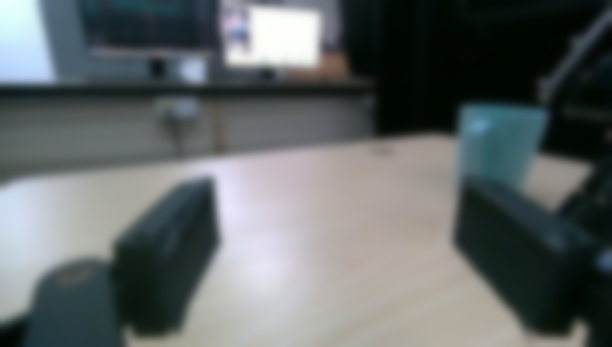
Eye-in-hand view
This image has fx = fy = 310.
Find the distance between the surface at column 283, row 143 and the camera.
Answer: 152.7 cm.
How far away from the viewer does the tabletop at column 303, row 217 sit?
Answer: 31.2 cm.
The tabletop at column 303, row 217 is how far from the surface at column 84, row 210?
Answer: 22.6 cm.
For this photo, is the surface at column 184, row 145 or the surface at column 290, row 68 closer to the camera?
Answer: The surface at column 184, row 145.
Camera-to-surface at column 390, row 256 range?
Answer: 24.7 cm.
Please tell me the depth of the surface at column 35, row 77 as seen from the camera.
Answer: 188.8 cm.
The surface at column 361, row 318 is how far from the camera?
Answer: 18.4 cm.
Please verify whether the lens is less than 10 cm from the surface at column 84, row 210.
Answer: No.
